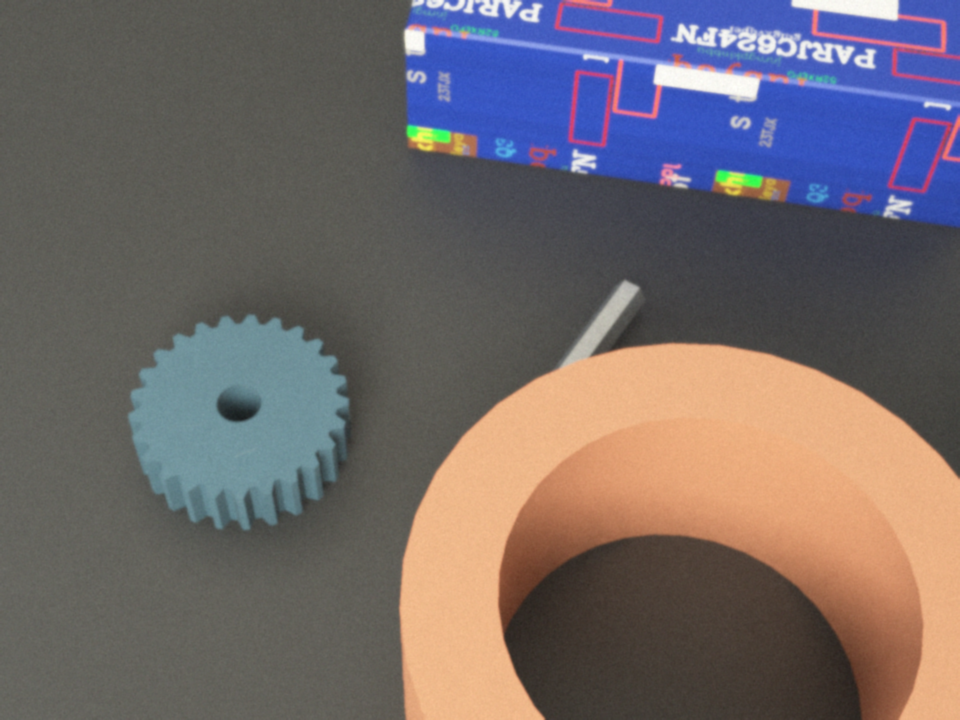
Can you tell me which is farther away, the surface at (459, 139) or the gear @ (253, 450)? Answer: Of the surface at (459, 139) and the gear @ (253, 450), the one sitting further away is the surface at (459, 139).
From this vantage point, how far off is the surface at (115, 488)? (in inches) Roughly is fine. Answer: From the viewpoint of this photo, the surface at (115, 488) is 13 in away.
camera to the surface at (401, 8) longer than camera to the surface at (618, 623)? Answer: yes
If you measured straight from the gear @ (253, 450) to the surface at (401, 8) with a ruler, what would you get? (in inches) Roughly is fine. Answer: The real-world distance between the gear @ (253, 450) and the surface at (401, 8) is approximately 6 in.
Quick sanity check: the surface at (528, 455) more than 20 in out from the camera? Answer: no
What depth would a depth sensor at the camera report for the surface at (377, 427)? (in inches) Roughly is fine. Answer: Measured from the camera, the surface at (377, 427) is 14 in away.
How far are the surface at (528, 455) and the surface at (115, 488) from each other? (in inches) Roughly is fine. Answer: Between the surface at (528, 455) and the surface at (115, 488), the distance is 4 in.
